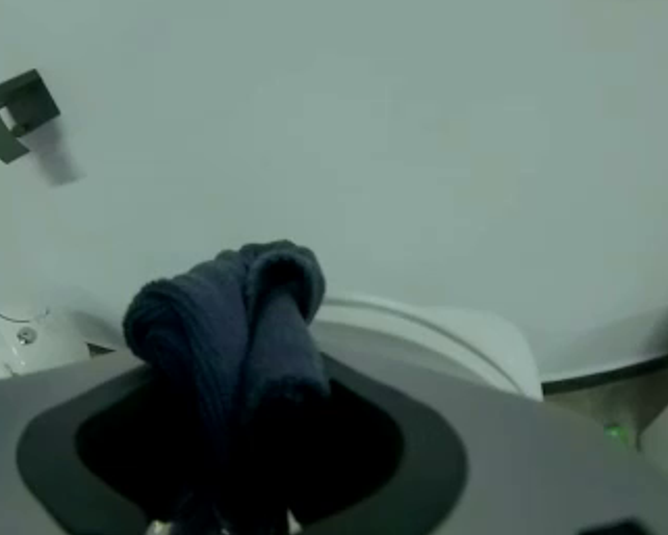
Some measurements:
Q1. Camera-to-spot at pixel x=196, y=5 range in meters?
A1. ~0.274 m.

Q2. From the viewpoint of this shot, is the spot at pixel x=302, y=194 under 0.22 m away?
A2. No.

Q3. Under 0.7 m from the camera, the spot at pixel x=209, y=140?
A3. Yes.

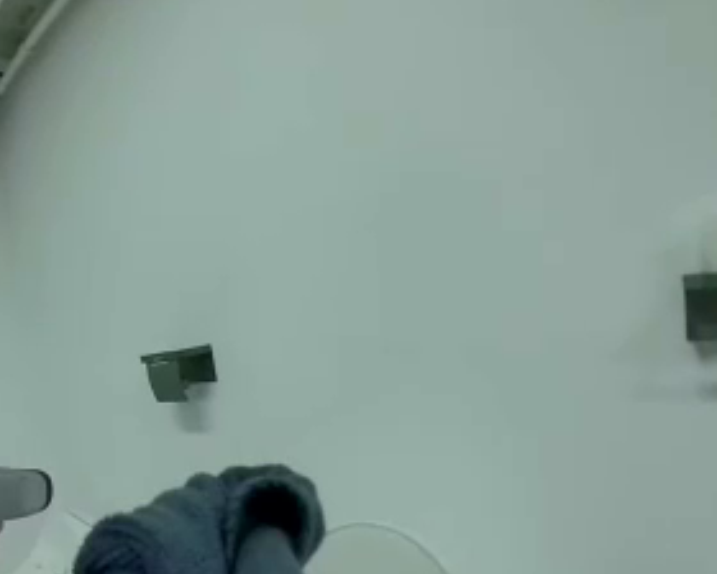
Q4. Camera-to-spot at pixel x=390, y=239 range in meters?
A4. ~0.777 m.

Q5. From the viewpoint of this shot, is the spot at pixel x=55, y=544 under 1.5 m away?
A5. Yes.

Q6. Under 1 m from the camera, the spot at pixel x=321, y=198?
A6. Yes.

